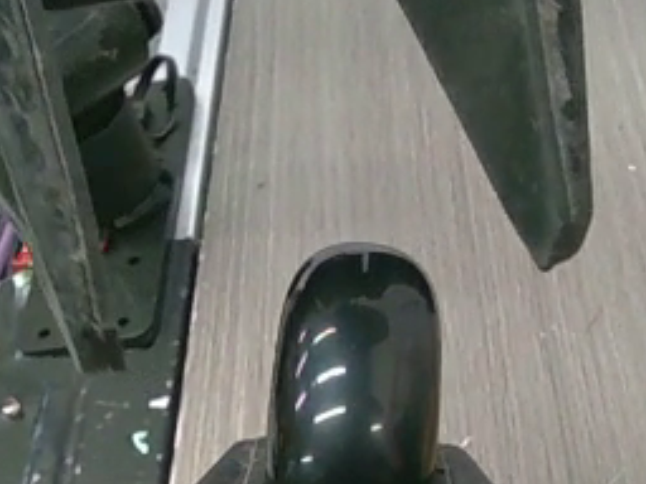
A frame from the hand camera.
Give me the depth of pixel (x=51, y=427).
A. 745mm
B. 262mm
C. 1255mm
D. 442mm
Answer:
D. 442mm
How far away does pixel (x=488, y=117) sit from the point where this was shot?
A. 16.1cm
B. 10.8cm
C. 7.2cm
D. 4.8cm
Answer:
A. 16.1cm
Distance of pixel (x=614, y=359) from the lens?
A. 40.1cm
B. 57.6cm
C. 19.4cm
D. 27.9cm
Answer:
A. 40.1cm
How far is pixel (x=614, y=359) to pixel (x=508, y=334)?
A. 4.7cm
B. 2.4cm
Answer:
A. 4.7cm
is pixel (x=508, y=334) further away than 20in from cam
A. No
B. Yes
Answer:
A. No
